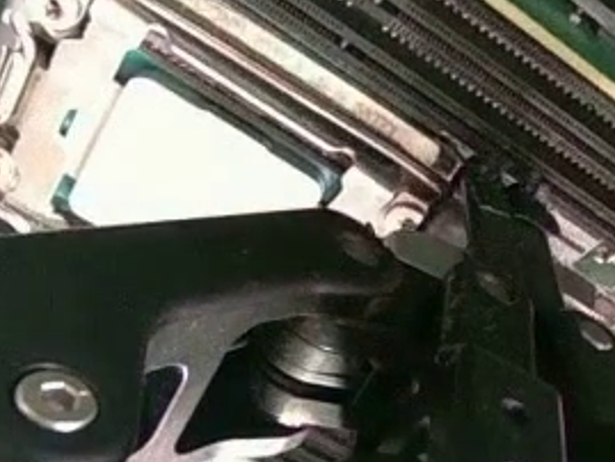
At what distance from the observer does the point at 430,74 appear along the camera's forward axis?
145mm

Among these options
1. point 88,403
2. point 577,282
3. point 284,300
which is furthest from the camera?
point 577,282

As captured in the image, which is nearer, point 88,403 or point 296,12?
point 88,403

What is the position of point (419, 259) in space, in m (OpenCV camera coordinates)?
(0.015, 0.004, 0.121)

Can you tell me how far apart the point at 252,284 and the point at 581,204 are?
0.079m

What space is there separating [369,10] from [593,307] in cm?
7.4

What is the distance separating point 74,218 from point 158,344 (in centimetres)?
11.2

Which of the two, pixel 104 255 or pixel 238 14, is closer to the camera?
pixel 104 255

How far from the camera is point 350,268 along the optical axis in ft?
0.345

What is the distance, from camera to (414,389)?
10.1 cm

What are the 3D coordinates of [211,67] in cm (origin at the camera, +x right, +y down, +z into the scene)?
(-1.5, -2.7, 15.5)

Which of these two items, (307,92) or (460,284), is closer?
(460,284)

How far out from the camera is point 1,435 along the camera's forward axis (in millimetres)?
68

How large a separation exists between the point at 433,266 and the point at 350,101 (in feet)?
0.144

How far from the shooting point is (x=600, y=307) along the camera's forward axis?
0.172 m

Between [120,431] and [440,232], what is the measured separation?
0.089m

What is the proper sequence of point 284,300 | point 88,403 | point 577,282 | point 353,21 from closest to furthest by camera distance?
point 88,403, point 284,300, point 353,21, point 577,282

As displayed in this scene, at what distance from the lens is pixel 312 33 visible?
0.479ft

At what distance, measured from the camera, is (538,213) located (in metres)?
0.148

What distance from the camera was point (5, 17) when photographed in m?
0.158

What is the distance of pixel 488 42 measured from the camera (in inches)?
5.40

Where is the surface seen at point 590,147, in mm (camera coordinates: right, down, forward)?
(46, -14, 144)

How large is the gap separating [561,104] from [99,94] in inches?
3.10
